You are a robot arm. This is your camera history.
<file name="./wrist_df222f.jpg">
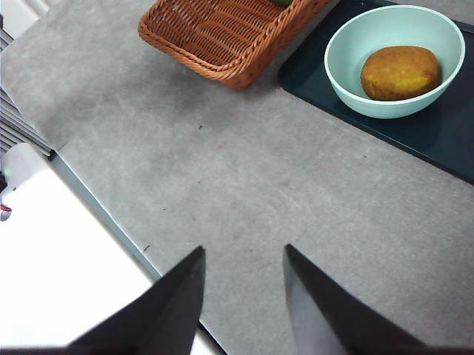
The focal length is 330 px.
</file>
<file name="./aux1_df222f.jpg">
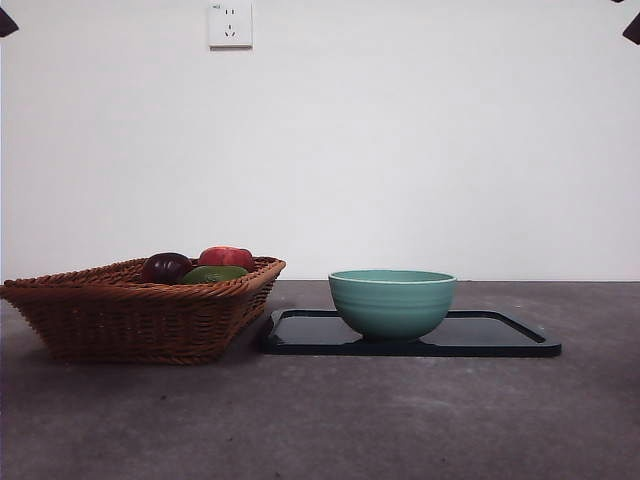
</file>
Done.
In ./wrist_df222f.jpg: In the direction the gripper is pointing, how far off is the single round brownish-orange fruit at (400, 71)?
22 cm
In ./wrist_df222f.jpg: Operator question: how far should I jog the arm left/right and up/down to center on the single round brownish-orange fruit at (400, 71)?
right: 14 cm / up: 5 cm
